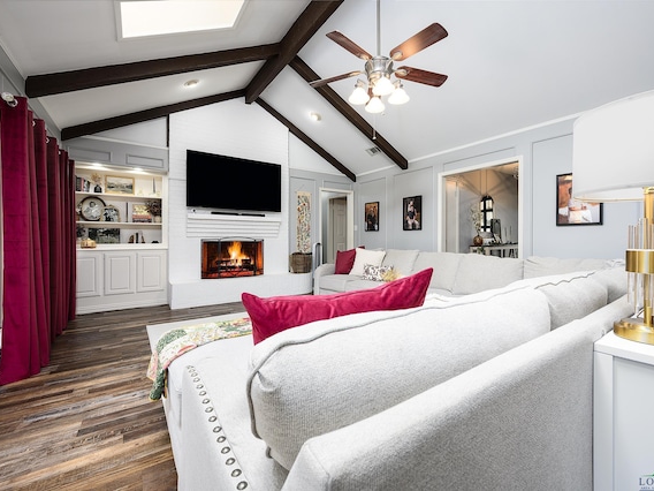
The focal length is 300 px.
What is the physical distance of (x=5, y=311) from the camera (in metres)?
2.14

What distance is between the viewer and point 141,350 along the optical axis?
280 cm

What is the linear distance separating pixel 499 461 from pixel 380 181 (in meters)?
5.55

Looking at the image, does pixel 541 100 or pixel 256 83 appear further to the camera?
pixel 256 83

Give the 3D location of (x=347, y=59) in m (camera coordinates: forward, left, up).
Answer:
(3.78, -0.26, 2.33)

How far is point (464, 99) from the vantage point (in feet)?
11.7

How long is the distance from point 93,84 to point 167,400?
306 centimetres

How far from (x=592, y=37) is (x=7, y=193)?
464 cm

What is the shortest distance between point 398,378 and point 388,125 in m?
4.67

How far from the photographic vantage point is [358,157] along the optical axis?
225 inches

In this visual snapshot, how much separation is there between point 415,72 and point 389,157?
261 cm

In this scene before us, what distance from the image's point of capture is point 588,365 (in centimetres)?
84

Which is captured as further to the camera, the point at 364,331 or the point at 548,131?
the point at 548,131

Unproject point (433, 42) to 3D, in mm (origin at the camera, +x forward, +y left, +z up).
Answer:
(2197, -784, 1488)

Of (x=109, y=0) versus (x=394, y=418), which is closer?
(x=394, y=418)

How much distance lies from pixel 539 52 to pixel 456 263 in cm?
232

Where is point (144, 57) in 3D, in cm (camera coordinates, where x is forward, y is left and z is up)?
(306, 181, 187)

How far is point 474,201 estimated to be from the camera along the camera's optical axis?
5.98 meters

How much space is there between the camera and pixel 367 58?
2454 mm

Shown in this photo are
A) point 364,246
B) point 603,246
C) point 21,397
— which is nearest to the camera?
point 21,397

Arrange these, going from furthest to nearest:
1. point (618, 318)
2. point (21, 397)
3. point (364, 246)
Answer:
point (364, 246) > point (21, 397) > point (618, 318)

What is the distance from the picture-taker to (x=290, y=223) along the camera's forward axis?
580 centimetres

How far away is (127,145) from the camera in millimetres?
4395
